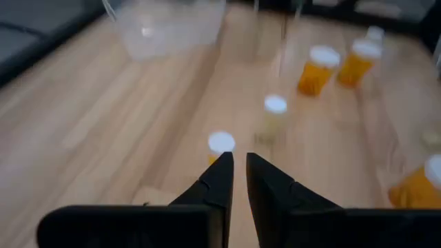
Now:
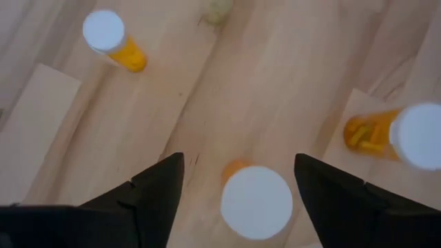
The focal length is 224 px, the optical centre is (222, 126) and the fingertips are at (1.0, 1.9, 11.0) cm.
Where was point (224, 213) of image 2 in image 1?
out of view
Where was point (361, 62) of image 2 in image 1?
[369, 150]
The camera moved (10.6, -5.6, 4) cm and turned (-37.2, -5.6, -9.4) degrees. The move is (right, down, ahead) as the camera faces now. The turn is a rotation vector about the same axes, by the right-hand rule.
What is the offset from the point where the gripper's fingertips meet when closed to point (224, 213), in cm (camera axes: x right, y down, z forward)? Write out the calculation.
Match in image 1: out of view, so can't triangulate
Depth ≈ 14.3 cm
Right of the camera = (x − centre x) × depth ÷ focal length = (224 − 222) × 14.3 ÷ 224 = 0.1 cm
Down from the camera = (y − centre y) × depth ÷ focal length = (213 − 126) × 14.3 ÷ 224 = 5.6 cm
From the fingertips = (right, down, depth) − fingertips = (0.1, 5.6, 14.3) − (1.0, 1.9, 11.0) = (-0.9, 3.7, 3.3) cm
Between the fingers? no
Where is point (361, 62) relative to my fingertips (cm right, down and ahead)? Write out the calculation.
Match in image 1: (369, 150)
Lens distortion: small
Without the rotation = (369, 150) rotated by (37.2, 5.6, 9.4) degrees = (430, 21)
Disparity in x = 430 − 361 = 69 px
Pixels from centre = 430 − 222 = 208 px
Depth = (focal length × move right − pixels from centre × move ahead) ÷ disparity = (224 × 10.6 − 208 × 4) ÷ 69 = (2374.4 − 832) ÷ 69 = 1542.4 ÷ 69 = 22.4 cm
Right of the camera ≈ 14.2 cm
Down from the camera ≈ -6.5 cm
From the fingertips = (right, down, depth) − fingertips = (14.2, -6.5, 22.4) − (1.0, 1.9, 11.0) = (13.2, -8.4, 11.4) cm
Between the fingers? no
